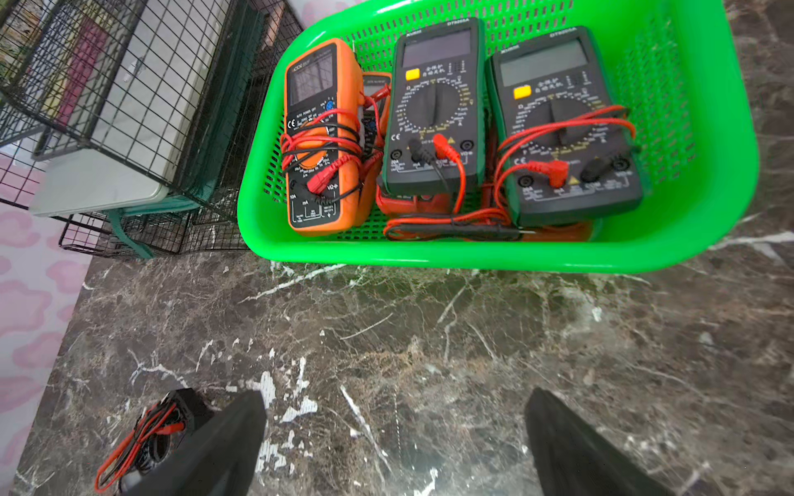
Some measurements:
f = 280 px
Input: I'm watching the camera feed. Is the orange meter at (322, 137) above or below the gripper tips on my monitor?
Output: Above.
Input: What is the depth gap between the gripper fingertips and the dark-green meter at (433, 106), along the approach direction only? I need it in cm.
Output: Approximately 18.8 cm.
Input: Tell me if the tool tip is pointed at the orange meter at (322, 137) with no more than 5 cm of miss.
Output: No.
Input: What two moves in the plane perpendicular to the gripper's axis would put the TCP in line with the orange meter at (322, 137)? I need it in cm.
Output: 6.5 cm to the left; 6.1 cm up.
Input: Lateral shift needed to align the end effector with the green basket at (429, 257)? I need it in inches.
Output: 0.9 in to the right.
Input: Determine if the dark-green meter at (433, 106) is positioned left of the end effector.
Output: No.
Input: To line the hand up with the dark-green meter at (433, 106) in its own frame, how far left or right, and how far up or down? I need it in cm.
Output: 3.0 cm to the right; 8.3 cm up.
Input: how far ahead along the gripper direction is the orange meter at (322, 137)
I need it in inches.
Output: Approximately 7.8 in.
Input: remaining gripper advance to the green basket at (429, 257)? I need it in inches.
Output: Approximately 4.3 in.
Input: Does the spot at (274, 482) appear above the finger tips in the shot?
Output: No.
